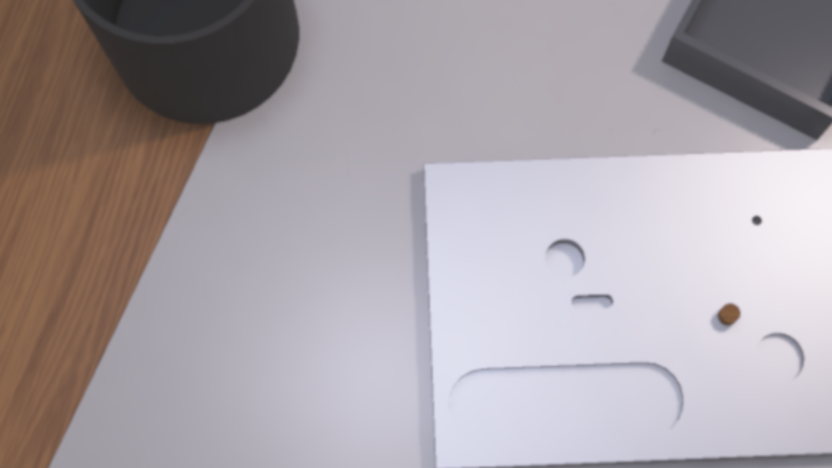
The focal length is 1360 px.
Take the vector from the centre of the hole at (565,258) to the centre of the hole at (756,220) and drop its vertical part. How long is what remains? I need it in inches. Approx. 3.4 inches.
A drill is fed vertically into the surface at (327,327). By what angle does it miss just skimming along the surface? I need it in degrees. Approx. 90°.
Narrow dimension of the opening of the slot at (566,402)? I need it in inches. Approx. 1.3 inches.
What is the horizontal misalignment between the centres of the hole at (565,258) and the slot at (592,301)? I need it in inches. Approx. 0.9 inches.
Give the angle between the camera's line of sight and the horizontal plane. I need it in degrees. Approx. 75°.
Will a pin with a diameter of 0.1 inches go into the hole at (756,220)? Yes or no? Yes.
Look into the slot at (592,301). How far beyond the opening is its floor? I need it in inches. Approx. 0.3 inches.
